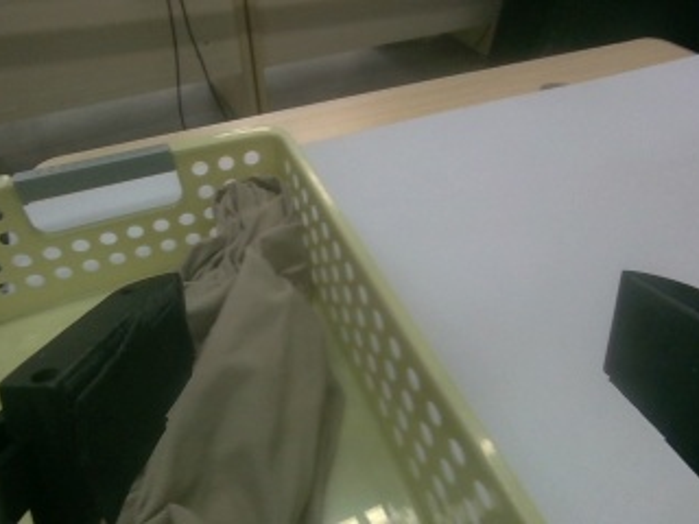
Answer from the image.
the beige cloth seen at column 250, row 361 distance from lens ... 196 mm.
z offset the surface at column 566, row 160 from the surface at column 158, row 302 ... 325 mm.
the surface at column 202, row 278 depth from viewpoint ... 247 mm.
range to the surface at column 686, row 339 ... 73 mm.
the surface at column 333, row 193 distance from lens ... 369 mm.
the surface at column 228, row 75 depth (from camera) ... 1459 mm.
